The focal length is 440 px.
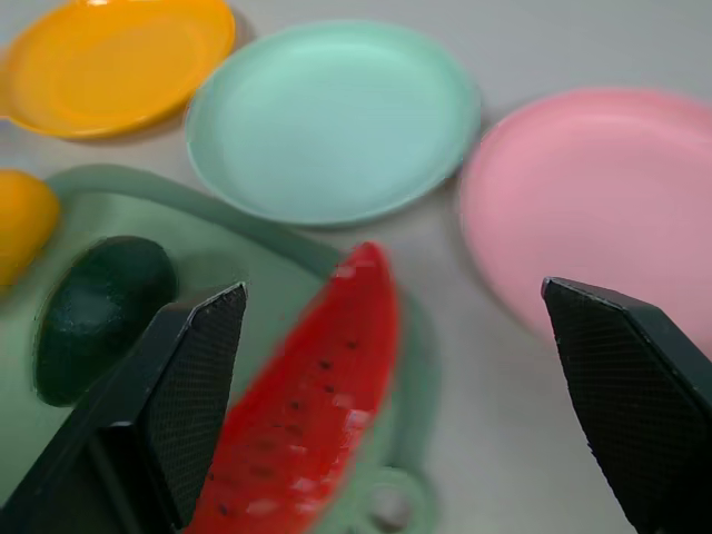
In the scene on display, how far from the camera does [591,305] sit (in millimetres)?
83

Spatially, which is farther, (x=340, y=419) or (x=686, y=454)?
(x=340, y=419)

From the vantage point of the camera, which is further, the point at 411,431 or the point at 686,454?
the point at 411,431

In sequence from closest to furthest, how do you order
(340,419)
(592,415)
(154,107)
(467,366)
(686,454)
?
(686,454), (592,415), (340,419), (467,366), (154,107)

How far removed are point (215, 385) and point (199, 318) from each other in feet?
0.048

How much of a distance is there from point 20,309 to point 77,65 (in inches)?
10.00

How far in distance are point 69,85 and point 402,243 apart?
1.081 ft

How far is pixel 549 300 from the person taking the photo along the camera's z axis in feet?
0.330

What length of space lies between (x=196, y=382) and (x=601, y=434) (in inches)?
2.85

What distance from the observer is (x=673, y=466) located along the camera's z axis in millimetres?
63

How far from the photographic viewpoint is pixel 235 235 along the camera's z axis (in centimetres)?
27.3

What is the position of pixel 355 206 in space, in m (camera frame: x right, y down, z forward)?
(0.003, -0.037, 0.271)

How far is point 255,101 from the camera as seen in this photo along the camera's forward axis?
0.331 m

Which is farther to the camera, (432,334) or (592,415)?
(432,334)

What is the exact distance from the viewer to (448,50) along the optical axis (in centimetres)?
34.4

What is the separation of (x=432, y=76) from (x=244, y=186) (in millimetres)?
160

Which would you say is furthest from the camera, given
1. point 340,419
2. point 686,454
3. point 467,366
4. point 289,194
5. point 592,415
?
point 289,194

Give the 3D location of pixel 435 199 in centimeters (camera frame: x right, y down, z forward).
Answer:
(5.3, -4.1, 27.2)

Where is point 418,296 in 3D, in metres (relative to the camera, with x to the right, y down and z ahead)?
(0.038, 0.016, 0.241)

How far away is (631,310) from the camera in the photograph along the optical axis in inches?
2.92

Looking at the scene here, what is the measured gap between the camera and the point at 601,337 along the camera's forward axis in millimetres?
80

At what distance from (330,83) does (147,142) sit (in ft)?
0.475

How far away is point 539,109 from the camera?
0.287 metres
